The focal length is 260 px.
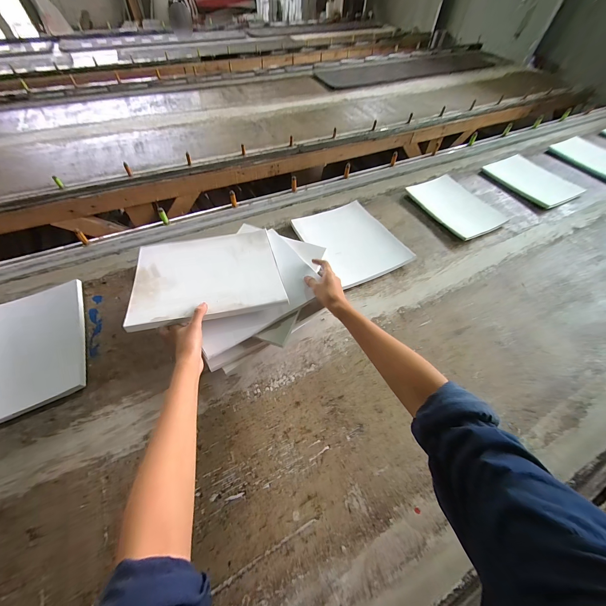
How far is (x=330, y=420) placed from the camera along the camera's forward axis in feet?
1.498

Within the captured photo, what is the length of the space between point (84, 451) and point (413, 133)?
167.9cm

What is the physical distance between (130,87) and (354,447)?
6.580 feet

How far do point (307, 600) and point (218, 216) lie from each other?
0.779 metres

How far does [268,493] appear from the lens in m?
0.390

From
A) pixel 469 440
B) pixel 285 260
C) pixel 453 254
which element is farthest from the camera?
pixel 453 254

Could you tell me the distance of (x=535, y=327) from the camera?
1.853ft

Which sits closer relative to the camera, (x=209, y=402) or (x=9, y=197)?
(x=209, y=402)

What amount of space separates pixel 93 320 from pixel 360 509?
62.2 cm

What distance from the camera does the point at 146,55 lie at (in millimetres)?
1757

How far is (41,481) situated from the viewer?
391mm

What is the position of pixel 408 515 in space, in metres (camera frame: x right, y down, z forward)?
(0.158, 0.319, 0.384)

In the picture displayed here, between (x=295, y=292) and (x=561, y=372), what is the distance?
1.862 feet

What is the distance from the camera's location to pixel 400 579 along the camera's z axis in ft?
1.130

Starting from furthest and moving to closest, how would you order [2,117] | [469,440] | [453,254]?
[2,117] → [453,254] → [469,440]

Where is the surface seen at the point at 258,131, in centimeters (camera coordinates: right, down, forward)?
(-20.7, -80.4, 119.7)

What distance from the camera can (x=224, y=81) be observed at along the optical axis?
150.8cm

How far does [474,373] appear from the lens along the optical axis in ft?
1.668

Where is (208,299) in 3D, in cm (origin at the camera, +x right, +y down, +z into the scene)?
(-17.3, -0.6, 46.7)

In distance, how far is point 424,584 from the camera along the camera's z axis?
1.122 ft

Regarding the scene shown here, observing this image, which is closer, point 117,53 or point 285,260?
point 285,260

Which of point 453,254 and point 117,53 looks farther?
point 117,53

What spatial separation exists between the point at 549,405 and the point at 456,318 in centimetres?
22.3
